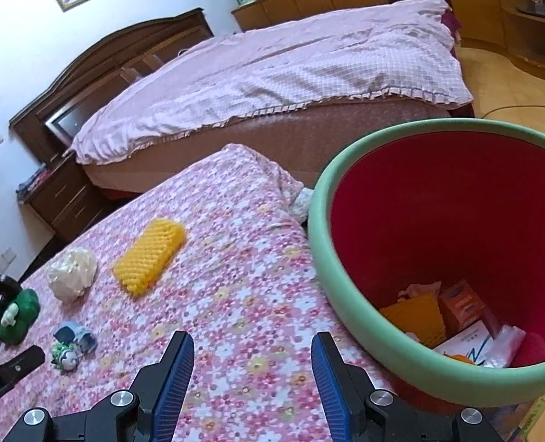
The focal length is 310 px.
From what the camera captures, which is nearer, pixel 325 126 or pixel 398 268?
pixel 398 268

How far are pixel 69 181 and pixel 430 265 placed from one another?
6.287ft

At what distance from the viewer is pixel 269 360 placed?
0.553ft

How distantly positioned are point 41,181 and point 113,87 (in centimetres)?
92.4

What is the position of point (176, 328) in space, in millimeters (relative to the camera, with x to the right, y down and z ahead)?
(-73, 81, 216)

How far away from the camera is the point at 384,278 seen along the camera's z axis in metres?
0.344

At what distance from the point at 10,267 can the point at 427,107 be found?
2384 mm

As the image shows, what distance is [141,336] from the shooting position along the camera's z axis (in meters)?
0.223

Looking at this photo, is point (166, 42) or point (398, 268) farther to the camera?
point (166, 42)

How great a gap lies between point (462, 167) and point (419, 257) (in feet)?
0.425

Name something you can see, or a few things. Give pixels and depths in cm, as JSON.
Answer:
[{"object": "bin", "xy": [362, 312], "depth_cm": 14.7}]

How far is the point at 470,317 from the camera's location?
30.8 centimetres

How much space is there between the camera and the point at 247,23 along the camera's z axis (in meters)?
2.988

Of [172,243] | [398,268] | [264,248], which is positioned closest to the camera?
[264,248]

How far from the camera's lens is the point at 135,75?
6.846 feet

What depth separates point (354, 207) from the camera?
0.252 meters

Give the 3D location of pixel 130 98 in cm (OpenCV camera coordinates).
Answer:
(-88.1, -81.3, 172.9)

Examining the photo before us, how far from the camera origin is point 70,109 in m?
1.735
